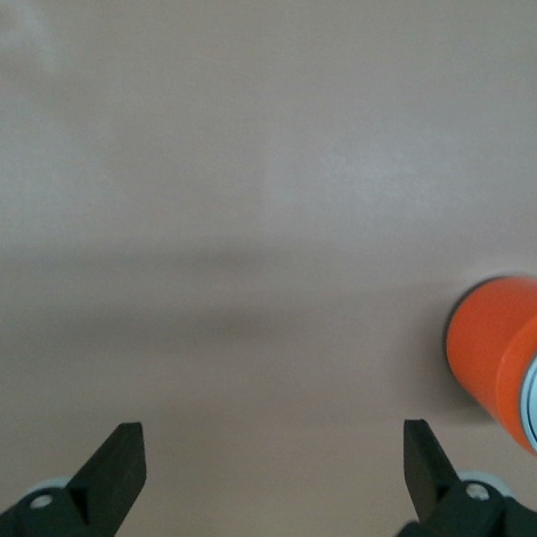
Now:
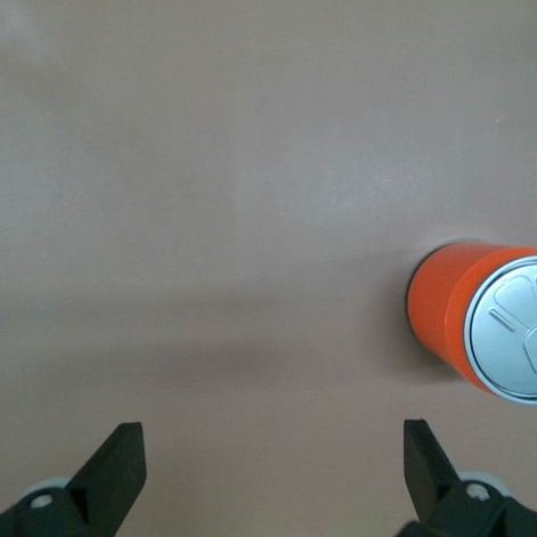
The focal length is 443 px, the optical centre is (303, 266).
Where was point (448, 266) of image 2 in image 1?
[499, 311]
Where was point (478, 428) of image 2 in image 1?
[515, 472]
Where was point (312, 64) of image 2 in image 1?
[353, 75]
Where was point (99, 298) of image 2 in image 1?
[116, 324]
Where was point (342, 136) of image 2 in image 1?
[383, 156]
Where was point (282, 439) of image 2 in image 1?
[306, 475]
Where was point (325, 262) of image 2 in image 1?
[359, 293]
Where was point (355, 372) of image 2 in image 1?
[386, 409]
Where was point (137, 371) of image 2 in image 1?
[155, 400]
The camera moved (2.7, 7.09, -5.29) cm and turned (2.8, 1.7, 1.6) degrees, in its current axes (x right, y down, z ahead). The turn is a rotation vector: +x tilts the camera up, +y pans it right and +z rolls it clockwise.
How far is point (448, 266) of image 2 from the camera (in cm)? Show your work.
Same point in image 1: (499, 311)
Lens distortion: small
With the camera's turn undone = (499, 311) rotated by (-2.8, -1.7, -1.6) degrees = (486, 327)
Parallax in y = 327 − 266 = 61 px
Pixels from centre = 327 − 266 = 61 px
Depth = (focal length × move down − pixels from centre × move ahead) ÷ parallax = (443 × 7.09 − 61 × (-5.29)) ÷ 61 = (3140.87 − (-322.69)) ÷ 61 = 3463.56 ÷ 61 = 56.8 cm
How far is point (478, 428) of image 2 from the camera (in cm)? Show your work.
Same point in image 1: (515, 472)
Lens distortion: small
With the camera's turn undone = (515, 472) rotated by (-2.8, -1.7, -1.6) degrees = (510, 490)
Parallax in y = 490 − 428 = 62 px
Pixels from centre = 490 − 266 = 224 px
Depth = (focal length × move down − pixels from centre × move ahead) ÷ parallax = (443 × 7.09 − 224 × (-5.29)) ÷ 62 = (3140.87 − (-1184.96)) ÷ 62 = 4325.83 ÷ 62 = 69.8 cm
